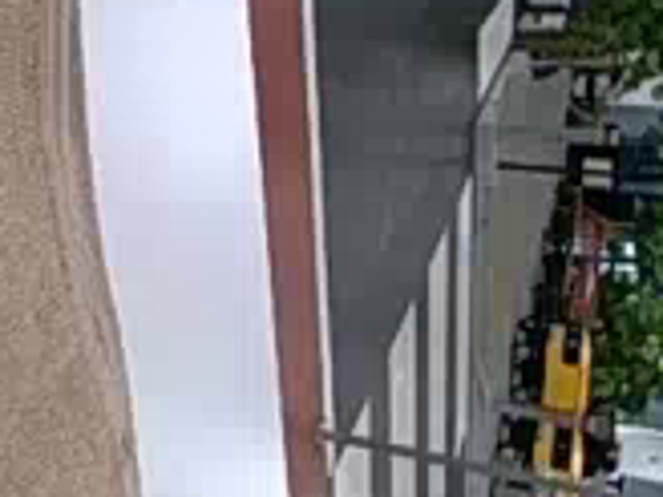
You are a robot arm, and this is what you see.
**Question:** Who's closer to the camera, the spot at (479,296) or the spot at (386,208)?
**Answer:** The spot at (386,208).

**Question:** Find out if the spot at (499,50) is farther than 1500 centimetres from the camera
**Answer:** Nope.

**Question:** quick q: the spot at (394,393) under 350 centimetres from the cam?
**Answer:** Nope.

**Question:** Hey, which is nearer the camera, the spot at (309,123) or the spot at (357,414)?
**Answer:** The spot at (309,123).

